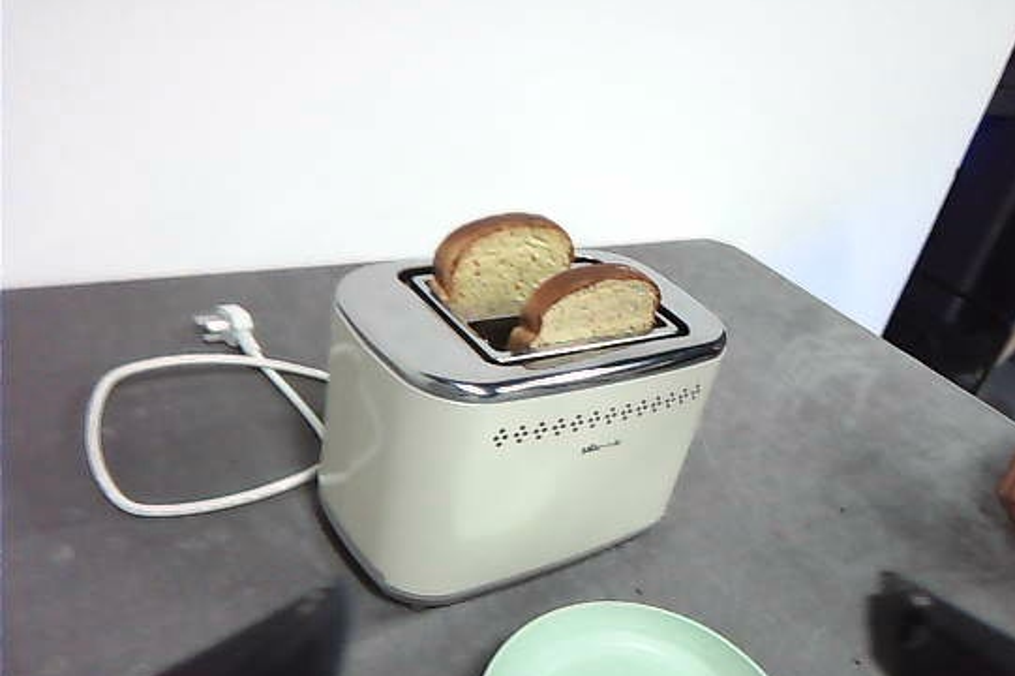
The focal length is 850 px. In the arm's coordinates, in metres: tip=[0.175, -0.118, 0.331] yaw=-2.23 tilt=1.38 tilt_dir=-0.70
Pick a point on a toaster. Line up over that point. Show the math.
Toaster: pixel (509, 429)
Going straight down, the gripper lands: below the image
Offset right in the image ~ -0.022 m
Offset up in the image ~ 0.307 m
Image right, in the arm's axes = (cos(yaw), sin(yaw)) = (cos(-2.23), sin(-2.23)) = (-0.612, -0.790)
Image up, in the arm's axes = (-sin(yaw), cos(yaw)) = (0.790, -0.612)
Move = offset right * image right + offset up * image up = -0.022 * (-0.612, -0.790) + 0.307 * (0.790, -0.612) = (0.256, -0.171) m
Goal = tip + move = (0.175, -0.118) + (0.256, -0.171) = (0.431, -0.289) m
Distance to move = sqrt(0.256**2 + (-0.171)**2) = 0.308 m
Already lined up (within 0.02 m)? 0.308 >= 0.02, so no
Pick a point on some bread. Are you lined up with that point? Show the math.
Bread: pixel (503, 263)
Going straight down, the gripper lands: below the image
Offset right in the image ~ -0.045 m
Offset up in the image ~ 0.418 m
Image right, in the arm's axes = (cos(yaw), sin(yaw)) = (cos(-2.23), sin(-2.23)) = (-0.612, -0.790)
Image up, in the arm's axes = (-sin(yaw), cos(yaw)) = (0.790, -0.612)
Move = offset right * image right + offset up * image up = -0.045 * (-0.612, -0.790) + 0.418 * (0.790, -0.612) = (0.358, -0.220) m
Goal = tip + move = (0.175, -0.118) + (0.358, -0.220) = (0.533, -0.338) m
Distance to move = sqrt(0.358**2 + (-0.220)**2) = 0.420 m
Lined up (within 0.02 m)? 0.420 >= 0.02, so no
